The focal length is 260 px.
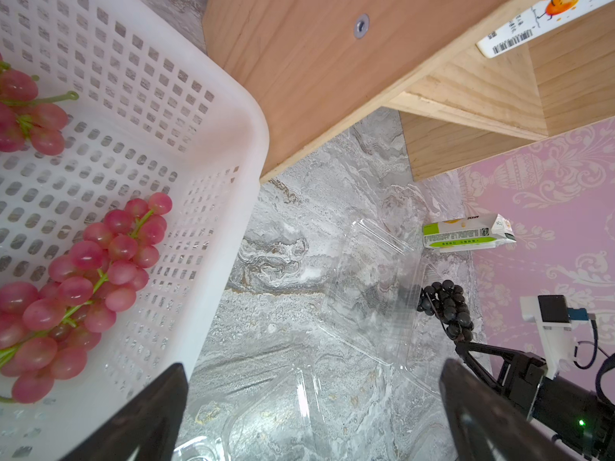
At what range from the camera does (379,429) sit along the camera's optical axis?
14.91 inches

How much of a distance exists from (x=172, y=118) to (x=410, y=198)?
0.435 metres

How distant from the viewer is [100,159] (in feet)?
0.746

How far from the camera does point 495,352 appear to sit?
1.120ft

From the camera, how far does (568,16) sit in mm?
184

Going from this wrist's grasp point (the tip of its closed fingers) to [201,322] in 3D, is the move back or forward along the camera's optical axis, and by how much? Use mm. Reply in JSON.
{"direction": "forward", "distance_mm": 66}

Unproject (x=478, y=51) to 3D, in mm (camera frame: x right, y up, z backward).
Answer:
(152, 149, -224)

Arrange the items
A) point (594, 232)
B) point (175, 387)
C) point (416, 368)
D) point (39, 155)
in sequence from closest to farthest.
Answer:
point (175, 387) → point (39, 155) → point (416, 368) → point (594, 232)

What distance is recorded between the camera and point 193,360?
15.8cm

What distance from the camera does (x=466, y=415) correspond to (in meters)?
0.079

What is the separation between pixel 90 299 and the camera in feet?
0.622

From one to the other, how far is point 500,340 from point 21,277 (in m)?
0.883

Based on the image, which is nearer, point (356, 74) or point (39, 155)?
point (356, 74)

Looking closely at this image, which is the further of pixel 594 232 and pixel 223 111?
pixel 594 232

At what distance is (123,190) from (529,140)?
20.36 inches

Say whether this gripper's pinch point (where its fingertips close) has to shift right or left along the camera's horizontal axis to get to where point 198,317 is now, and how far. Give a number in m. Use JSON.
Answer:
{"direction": "left", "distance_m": 0.070}

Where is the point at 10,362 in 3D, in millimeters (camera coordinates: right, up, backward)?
(-180, -75, -163)

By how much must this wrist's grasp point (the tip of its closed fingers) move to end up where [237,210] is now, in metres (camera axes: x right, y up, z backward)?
(-0.052, 0.062, -0.090)

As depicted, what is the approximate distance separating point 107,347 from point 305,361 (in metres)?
0.204

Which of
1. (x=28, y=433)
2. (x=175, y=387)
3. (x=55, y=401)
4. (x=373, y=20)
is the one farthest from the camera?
(x=55, y=401)

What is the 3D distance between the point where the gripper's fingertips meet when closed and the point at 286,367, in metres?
0.237

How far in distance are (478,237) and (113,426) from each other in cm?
50.3

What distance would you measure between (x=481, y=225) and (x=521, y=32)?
29.8cm

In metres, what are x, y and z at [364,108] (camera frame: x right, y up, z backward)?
(0.032, 0.064, -0.144)

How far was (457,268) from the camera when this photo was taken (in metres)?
0.587

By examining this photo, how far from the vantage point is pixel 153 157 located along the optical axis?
251mm

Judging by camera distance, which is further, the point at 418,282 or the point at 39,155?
the point at 418,282
